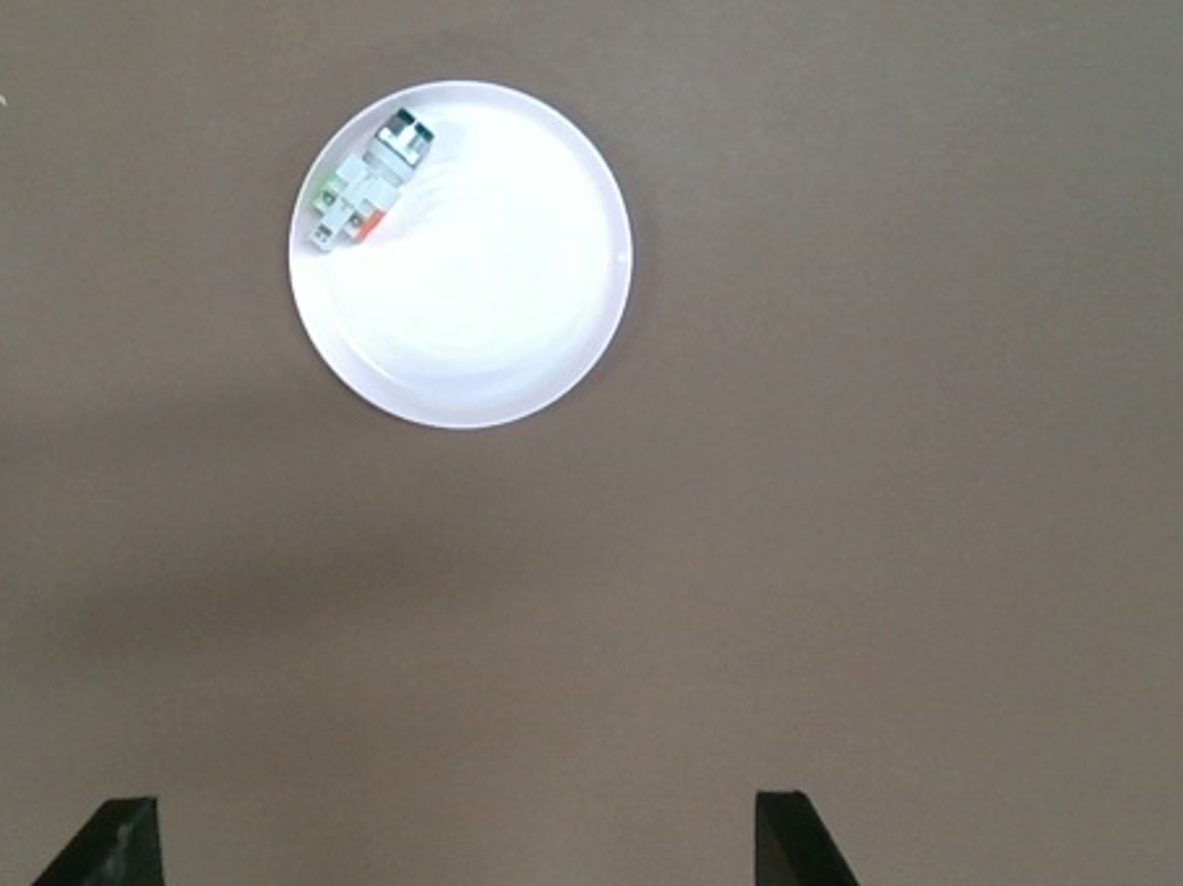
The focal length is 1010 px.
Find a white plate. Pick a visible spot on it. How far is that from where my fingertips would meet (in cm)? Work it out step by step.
Where the fingertips would meet: pixel (457, 814), depth: about 16.4 cm
White plate: pixel (480, 300), depth: about 56.0 cm
Forward = object depth - fingertip depth = 56.0 - 16.4 = 39.6 cm
Right of the fingertips: about -1.3 cm
Down from the fingertips: about -14.1 cm
Distance = sqrt(forward^2 + right^2 + down^2) = sqrt(39.6^2 + (-1.3)^2 + (-14.1)^2) = 42.1 cm
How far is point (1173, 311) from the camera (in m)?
0.582
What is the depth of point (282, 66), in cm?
53.5
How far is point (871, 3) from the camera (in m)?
0.541
